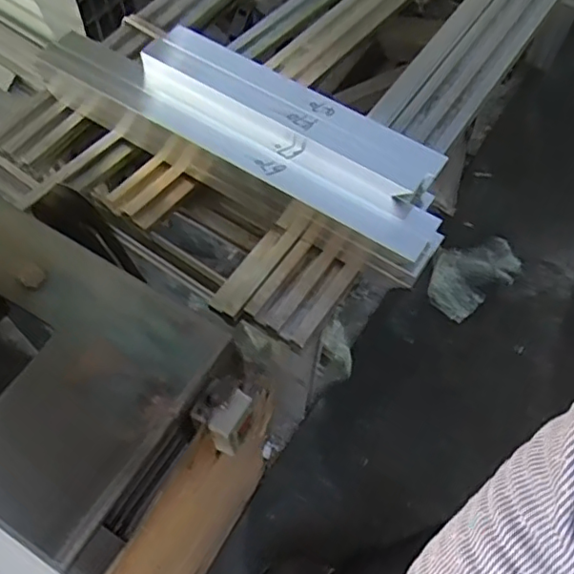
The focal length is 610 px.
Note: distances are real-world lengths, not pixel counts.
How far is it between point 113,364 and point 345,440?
0.79 meters

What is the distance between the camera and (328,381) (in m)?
1.33

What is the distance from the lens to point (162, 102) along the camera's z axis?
889 millimetres

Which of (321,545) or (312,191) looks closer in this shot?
(312,191)

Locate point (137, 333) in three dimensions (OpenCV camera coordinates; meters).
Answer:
(-0.154, 0.048, 0.626)

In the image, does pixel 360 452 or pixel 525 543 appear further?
pixel 360 452

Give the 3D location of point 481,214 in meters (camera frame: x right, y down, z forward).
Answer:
(0.506, -0.190, 1.581)

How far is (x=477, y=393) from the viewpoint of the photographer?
134.3 cm

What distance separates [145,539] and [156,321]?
1.444 ft

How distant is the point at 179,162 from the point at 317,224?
250mm

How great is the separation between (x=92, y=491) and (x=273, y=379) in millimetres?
816

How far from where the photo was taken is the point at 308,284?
882 mm

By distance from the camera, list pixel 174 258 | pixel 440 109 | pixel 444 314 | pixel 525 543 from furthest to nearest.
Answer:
pixel 444 314 → pixel 174 258 → pixel 440 109 → pixel 525 543

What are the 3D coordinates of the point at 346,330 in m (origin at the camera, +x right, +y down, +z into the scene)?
(0.137, 0.100, 1.396)

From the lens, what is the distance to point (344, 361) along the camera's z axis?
4.375ft

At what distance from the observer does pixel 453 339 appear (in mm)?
1432

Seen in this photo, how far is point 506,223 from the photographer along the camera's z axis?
1.57 metres

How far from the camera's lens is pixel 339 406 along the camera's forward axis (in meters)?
1.31

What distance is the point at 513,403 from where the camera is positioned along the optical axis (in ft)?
4.35

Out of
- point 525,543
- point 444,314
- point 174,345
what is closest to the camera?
point 525,543

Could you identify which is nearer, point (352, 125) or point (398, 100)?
point (352, 125)

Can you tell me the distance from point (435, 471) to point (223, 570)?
470 mm

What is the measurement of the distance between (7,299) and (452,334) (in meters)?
1.07
